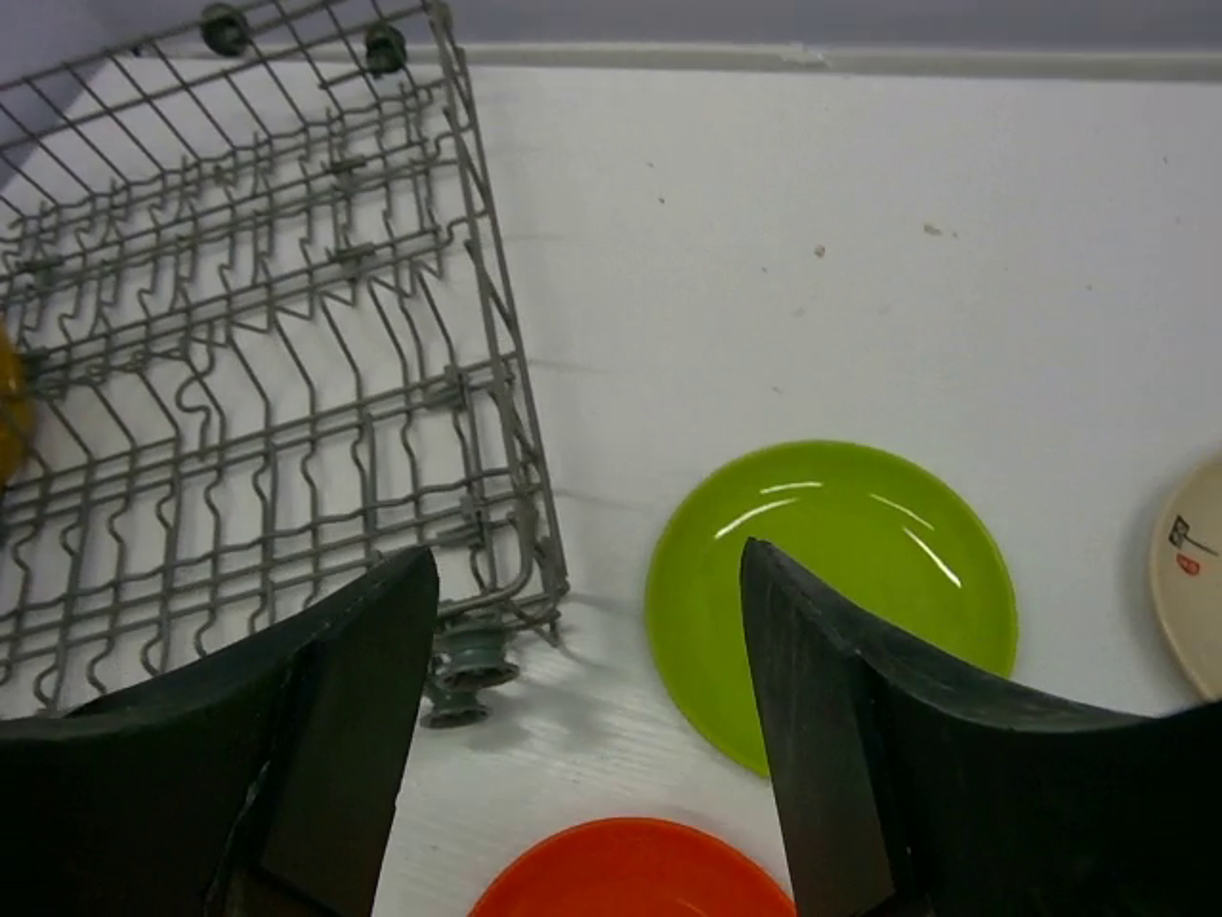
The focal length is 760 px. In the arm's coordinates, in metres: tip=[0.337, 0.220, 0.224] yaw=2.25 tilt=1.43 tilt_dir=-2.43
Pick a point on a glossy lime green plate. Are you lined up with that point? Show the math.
Glossy lime green plate: at (860, 535)
Going straight down, the gripper lands at: (700, 754)
Offset right in the picture ~ 0.079 m
Offset up in the picture ~ 0.088 m
Picture right, in the arm's axes = (cos(yaw), sin(yaw)) = (cos(2.25), sin(2.25)) = (-0.628, 0.778)
Picture up, in the arm's axes = (-sin(yaw), cos(yaw)) = (-0.778, -0.628)
Move = offset right * picture right + offset up * picture up = 0.079 * (-0.628, 0.778) + 0.088 * (-0.778, -0.628) = (-0.118, 0.006) m
Target = tip + move = (0.337, 0.220) + (-0.118, 0.006) = (0.219, 0.226) m
Length of the move = sqrt((-0.118)**2 + 0.006**2) = 0.118 m
Lined up (within 0.02 m)? 0.118 >= 0.02, so no
